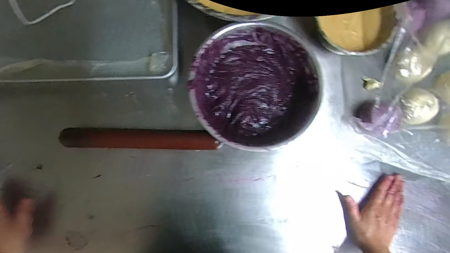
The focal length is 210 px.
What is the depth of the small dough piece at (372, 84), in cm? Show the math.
Edges: (362, 84), (380, 84)
Actual size ≈ 4.0 cm
Apparent size = 380 - 362 = 18 px
Depth = focal length * actual size / apparent size = 210 * 4.0 / 18 = 46.7 cm
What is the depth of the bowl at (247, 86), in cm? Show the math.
Edges: (188, 86), (322, 86)
Actual size ≈ 27.8 cm
Apparent size = 322 - 188 = 134 px
Depth = focal length * actual size / apparent size = 210 * 27.8 / 134 = 43.6 cm
